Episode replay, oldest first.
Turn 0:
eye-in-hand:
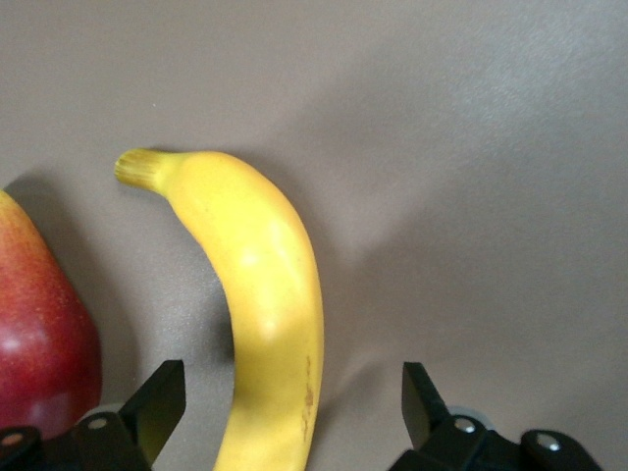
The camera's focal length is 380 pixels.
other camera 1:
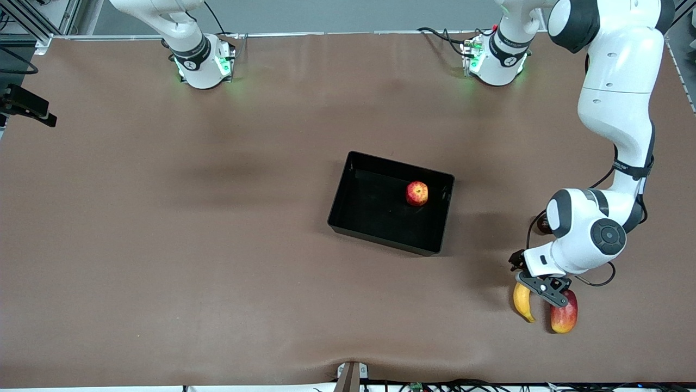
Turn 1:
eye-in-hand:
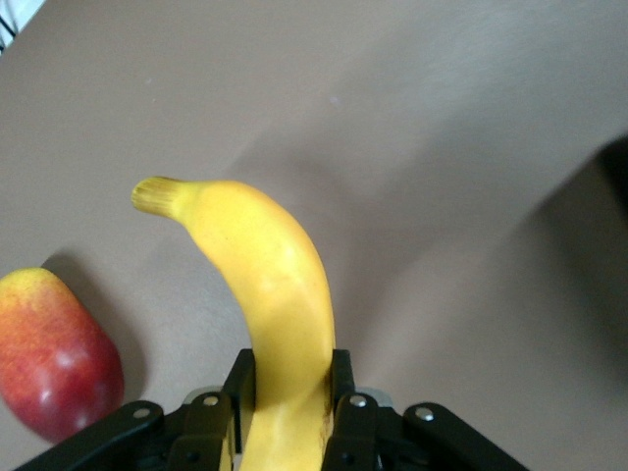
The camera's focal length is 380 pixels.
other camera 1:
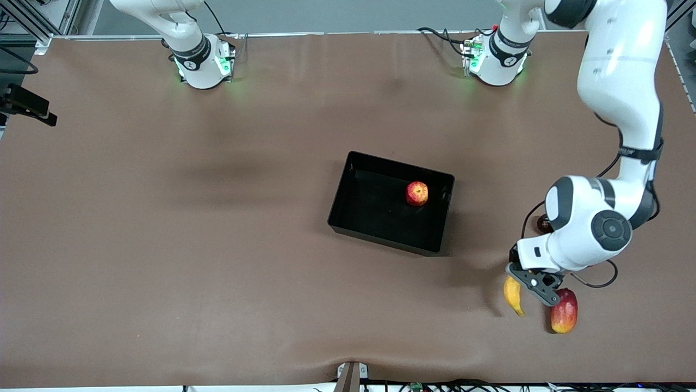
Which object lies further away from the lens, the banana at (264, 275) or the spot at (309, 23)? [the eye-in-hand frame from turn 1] the spot at (309, 23)
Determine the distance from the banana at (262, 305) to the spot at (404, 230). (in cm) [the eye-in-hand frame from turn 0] about 7cm
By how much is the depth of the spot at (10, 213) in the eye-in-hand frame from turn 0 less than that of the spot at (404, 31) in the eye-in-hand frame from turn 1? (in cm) 10cm
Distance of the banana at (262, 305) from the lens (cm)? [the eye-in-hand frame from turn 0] about 13cm
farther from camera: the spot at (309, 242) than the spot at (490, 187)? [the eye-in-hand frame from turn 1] no
